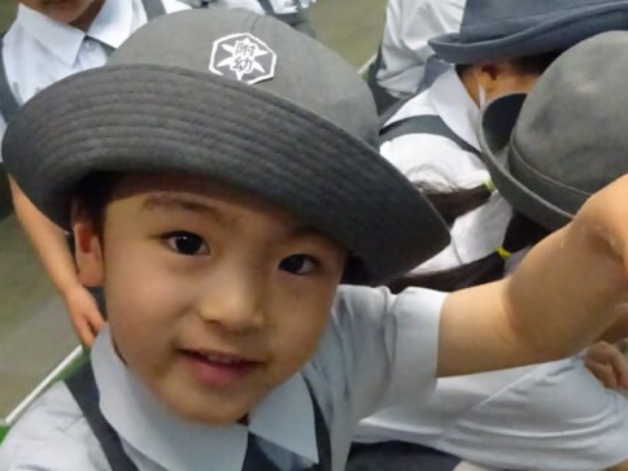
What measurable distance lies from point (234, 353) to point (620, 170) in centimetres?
49

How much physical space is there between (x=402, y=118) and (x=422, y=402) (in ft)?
1.60

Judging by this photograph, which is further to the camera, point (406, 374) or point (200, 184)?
point (406, 374)

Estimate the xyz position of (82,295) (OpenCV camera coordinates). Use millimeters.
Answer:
(-384, 100, 1630)

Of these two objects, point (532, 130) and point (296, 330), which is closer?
point (296, 330)

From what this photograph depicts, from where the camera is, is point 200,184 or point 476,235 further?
point 476,235

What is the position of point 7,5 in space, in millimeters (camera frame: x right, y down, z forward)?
(-1663, -1242, 5433)

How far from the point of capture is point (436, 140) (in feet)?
4.56

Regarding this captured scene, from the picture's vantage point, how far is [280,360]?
786 mm

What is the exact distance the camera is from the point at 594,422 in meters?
1.17

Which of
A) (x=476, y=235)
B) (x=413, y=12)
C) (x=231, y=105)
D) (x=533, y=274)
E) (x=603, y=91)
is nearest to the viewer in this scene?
(x=231, y=105)

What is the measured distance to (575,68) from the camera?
1094 millimetres

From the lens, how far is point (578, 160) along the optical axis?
1.04m

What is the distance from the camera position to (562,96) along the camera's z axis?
1079 millimetres

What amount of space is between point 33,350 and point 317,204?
186cm

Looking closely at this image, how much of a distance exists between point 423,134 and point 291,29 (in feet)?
2.03

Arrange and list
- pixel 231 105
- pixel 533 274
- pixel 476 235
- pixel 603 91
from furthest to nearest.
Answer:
1. pixel 476 235
2. pixel 603 91
3. pixel 533 274
4. pixel 231 105

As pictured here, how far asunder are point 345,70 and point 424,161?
582 millimetres

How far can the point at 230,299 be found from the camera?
28.7 inches

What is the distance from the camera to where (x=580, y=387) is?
1.17 meters

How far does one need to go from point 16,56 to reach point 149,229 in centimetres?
116

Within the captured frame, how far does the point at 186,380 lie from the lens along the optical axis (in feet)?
2.58

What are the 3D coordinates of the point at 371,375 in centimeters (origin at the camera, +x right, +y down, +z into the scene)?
(6, 15, 101)
